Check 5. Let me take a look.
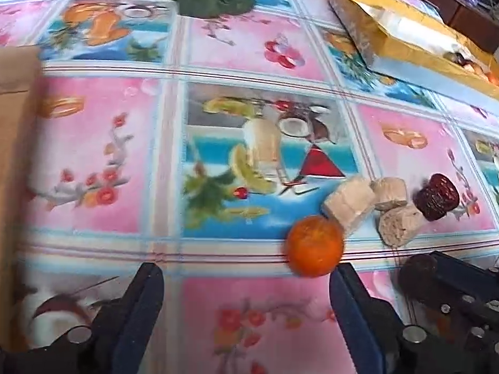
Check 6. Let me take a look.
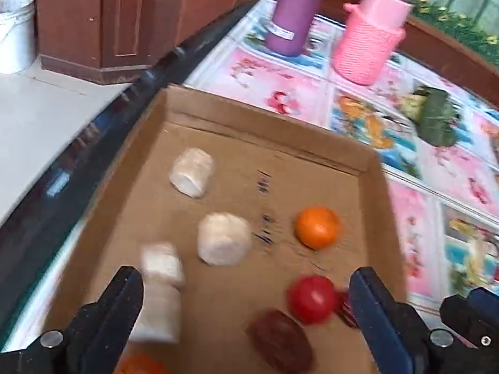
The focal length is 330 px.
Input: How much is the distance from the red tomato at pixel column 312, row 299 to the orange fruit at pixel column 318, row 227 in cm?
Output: 5.7
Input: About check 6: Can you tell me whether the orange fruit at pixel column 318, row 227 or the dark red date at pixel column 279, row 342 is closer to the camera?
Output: dark red date
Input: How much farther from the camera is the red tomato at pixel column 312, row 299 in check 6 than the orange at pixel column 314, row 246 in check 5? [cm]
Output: 3.0
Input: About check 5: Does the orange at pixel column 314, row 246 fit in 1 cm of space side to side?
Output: No
